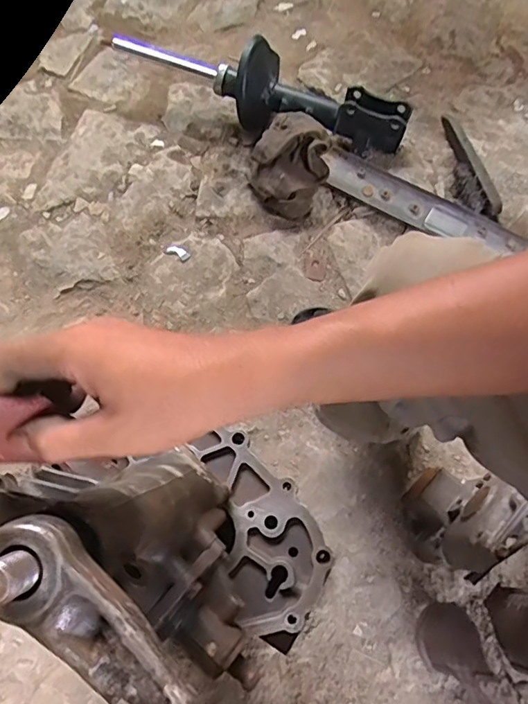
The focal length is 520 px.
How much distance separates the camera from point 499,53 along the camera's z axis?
3.552 feet

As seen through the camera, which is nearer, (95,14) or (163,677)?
(163,677)

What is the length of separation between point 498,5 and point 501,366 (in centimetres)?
118.1

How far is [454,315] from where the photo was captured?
0.26 meters

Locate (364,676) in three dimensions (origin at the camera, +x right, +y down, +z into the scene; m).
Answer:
(0.133, 0.431, 0.691)

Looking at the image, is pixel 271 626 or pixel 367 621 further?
pixel 367 621

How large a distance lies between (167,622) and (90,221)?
2.503ft

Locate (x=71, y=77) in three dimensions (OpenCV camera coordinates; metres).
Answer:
(-0.407, -0.579, 1.097)

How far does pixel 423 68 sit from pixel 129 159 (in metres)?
0.63

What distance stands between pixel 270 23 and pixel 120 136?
43.4cm

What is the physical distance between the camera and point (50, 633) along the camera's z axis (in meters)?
0.24

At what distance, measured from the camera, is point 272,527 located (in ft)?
1.69

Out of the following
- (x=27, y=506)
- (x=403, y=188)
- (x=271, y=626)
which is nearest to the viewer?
(x=27, y=506)

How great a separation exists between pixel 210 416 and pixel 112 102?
3.402ft

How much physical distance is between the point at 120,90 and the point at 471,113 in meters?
0.72

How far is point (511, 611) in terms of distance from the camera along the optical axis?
21.32 inches

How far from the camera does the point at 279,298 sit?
888mm

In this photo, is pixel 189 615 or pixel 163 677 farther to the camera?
pixel 189 615

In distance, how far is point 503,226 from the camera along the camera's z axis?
934 mm

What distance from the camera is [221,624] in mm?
430

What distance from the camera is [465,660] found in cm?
58.3

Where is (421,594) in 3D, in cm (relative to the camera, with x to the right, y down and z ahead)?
(21.5, 33.2, 71.1)

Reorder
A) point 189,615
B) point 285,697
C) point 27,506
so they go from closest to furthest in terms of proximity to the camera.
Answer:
1. point 27,506
2. point 189,615
3. point 285,697
